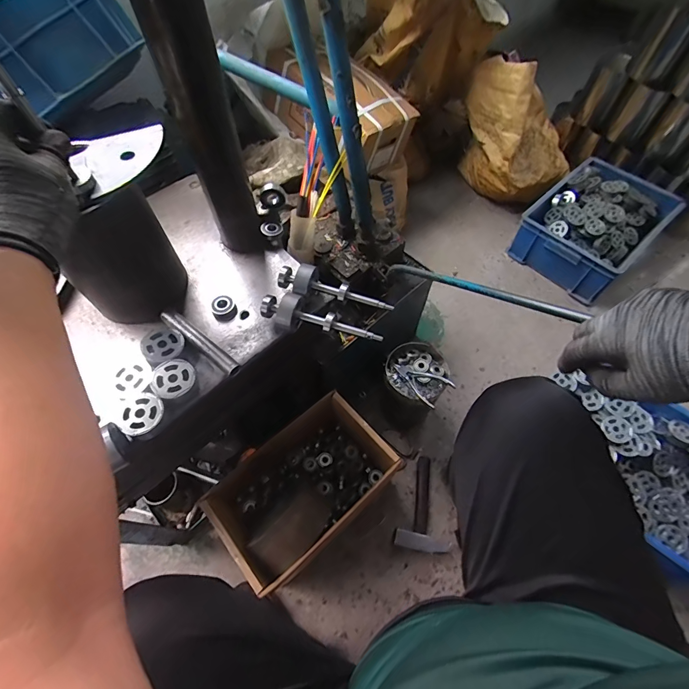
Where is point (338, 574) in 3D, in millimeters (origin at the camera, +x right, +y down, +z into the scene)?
(-11, 467, 761)

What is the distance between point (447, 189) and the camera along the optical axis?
1.306 meters

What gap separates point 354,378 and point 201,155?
605mm

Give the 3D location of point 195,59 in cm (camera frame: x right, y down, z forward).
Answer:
(-15.1, -28.9, 38.1)

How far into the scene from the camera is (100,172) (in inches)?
15.61

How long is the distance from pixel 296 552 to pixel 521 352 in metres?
0.759

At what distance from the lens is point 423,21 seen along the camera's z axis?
853 mm

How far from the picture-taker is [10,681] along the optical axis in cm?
13.7

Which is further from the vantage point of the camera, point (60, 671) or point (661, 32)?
point (661, 32)

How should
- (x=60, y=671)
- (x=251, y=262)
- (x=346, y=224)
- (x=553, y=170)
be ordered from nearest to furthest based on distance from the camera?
(x=60, y=671), (x=251, y=262), (x=346, y=224), (x=553, y=170)

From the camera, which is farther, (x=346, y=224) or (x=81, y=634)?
(x=346, y=224)

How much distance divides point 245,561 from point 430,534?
0.401 meters

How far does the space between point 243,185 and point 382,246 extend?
0.990 feet

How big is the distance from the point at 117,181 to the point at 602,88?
4.766 ft

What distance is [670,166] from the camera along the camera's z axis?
4.323 ft

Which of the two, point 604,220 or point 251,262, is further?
point 604,220

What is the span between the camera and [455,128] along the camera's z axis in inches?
50.97

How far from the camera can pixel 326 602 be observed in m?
0.746

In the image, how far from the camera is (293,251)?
0.665m

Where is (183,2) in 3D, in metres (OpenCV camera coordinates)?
(-0.146, -0.310, 0.340)

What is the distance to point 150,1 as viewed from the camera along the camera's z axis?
327 mm

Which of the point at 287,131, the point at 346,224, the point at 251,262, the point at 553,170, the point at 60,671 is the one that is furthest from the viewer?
the point at 553,170

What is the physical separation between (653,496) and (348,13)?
152.9 centimetres
